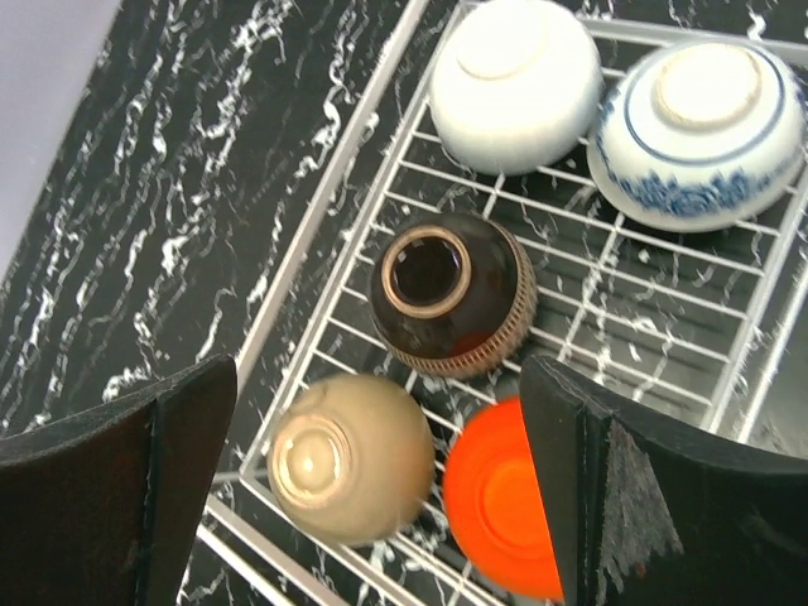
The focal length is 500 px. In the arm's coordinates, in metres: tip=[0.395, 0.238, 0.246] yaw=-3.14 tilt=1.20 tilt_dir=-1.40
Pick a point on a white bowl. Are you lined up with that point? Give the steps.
White bowl: at (514, 85)
Where the gripper would land, going straight down: (487, 404)
Gap right in the picture ≈ 0.032 m
Gap up in the picture ≈ 0.182 m
Picture right, in the arm's axes = (cos(yaw), sin(yaw)) = (cos(-3.14), sin(-3.14)) = (-1.000, -0.002)
Picture up, in the arm's axes = (-sin(yaw), cos(yaw)) = (0.002, -1.000)
Move = gap right · picture right + gap up · picture up = 0.032 · (-1.000, -0.002) + 0.182 · (0.002, -1.000) = (-0.032, -0.182) m
New position = tip + move = (0.395, 0.238) + (-0.032, -0.182) = (0.363, 0.056) m
Distance to move = √((-0.032)² + (-0.182)²) = 0.185 m
Lined up (within 0.02 m)? 0.185 ≥ 0.02, so no
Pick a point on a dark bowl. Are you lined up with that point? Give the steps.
Dark bowl: at (452, 280)
Where the gripper would land, going straight down: (487, 404)
Gap right in the picture ≈ -0.010 m
Gap up in the picture ≈ 0.066 m
Picture right, in the arm's axes = (cos(yaw), sin(yaw)) = (cos(-3.14), sin(-3.14)) = (-1.000, -0.002)
Picture up, in the arm's axes = (-sin(yaw), cos(yaw)) = (0.002, -1.000)
Move = gap right · picture right + gap up · picture up = -0.010 · (-1.000, -0.002) + 0.066 · (0.002, -1.000) = (0.010, -0.066) m
New position = tip + move = (0.395, 0.238) + (0.010, -0.066) = (0.405, 0.172) m
Distance to move = √(0.010² + (-0.066)²) = 0.067 m
Lined up (within 0.02 m)? 0.067 ≥ 0.02, so no
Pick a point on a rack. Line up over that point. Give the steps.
Rack: at (654, 312)
Where the gripper would land, going straight down: (487, 404)
Gap right in the picture ≈ 0.099 m
Gap up in the picture ≈ 0.063 m
Picture right, in the arm's axes = (cos(yaw), sin(yaw)) = (cos(-3.14), sin(-3.14)) = (-1.000, -0.002)
Picture up, in the arm's axes = (-sin(yaw), cos(yaw)) = (0.002, -1.000)
Move = gap right · picture right + gap up · picture up = 0.099 · (-1.000, -0.002) + 0.063 · (0.002, -1.000) = (-0.099, -0.063) m
New position = tip + move = (0.395, 0.238) + (-0.099, -0.063) = (0.296, 0.175) m
Distance to move = √((-0.099)² + (-0.063)²) = 0.117 m
Already lined up (within 0.02 m)? 0.117 ≥ 0.02, so no
